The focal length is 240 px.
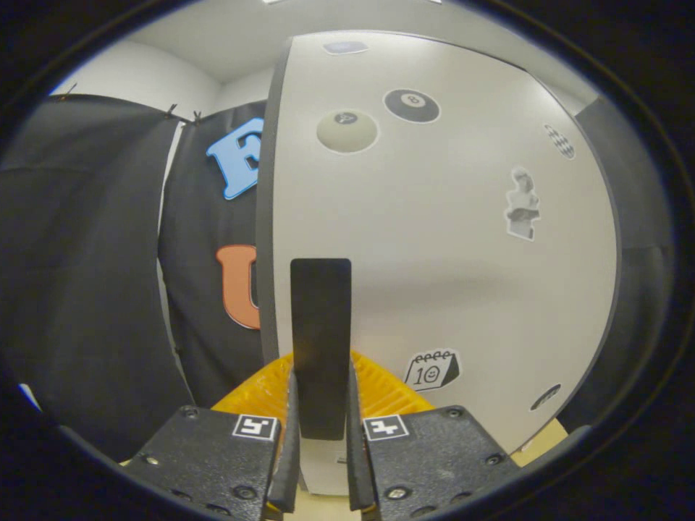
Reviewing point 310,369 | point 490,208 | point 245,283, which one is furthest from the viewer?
point 245,283

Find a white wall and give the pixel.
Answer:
[141, 72]

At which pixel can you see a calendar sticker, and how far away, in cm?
(432, 370), 14.9 cm

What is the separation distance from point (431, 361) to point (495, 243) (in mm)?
107

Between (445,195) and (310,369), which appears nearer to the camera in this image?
(310,369)

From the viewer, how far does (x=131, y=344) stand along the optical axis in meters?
0.484

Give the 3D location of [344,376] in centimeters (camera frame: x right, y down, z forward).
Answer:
(0.0, 7.4, 11.8)

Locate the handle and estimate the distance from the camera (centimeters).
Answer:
[321, 340], 11.9 centimeters

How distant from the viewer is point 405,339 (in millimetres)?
151

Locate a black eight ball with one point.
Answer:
(412, 106)

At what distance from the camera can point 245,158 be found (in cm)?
67.4

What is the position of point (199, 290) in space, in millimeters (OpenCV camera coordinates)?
(-463, 106, 637)

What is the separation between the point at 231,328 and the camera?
24.23 inches

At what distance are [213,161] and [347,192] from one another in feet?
2.657

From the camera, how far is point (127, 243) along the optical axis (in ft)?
1.735

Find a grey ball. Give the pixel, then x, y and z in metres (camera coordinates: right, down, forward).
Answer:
(347, 131), at (0.003, -0.113, 0.156)

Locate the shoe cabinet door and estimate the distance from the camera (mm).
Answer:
(452, 253), 150 mm

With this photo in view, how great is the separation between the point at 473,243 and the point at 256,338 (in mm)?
626

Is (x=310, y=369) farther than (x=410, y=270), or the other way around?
(x=410, y=270)

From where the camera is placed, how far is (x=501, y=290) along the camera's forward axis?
0.146m

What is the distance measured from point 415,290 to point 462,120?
0.167 meters

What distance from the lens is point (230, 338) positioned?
2.015ft

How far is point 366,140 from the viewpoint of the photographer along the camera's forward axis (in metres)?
0.155
